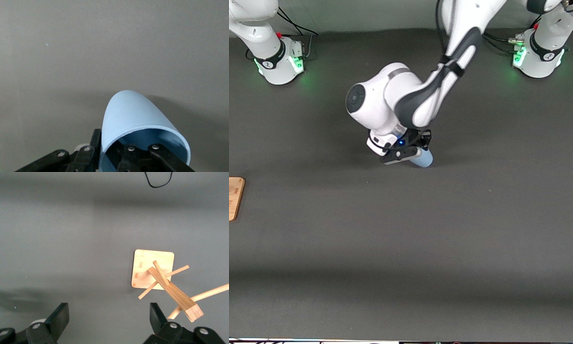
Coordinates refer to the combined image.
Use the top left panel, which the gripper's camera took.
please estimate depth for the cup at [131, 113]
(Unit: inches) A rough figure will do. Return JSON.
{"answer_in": 6}

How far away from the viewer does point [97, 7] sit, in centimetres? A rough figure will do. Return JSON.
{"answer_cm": 27}

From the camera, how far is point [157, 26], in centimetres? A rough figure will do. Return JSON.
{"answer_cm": 23}

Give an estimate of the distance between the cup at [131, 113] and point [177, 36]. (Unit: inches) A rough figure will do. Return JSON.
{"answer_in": 6}

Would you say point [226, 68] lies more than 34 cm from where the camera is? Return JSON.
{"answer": false}

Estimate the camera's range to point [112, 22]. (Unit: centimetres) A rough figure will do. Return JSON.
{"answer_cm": 26}

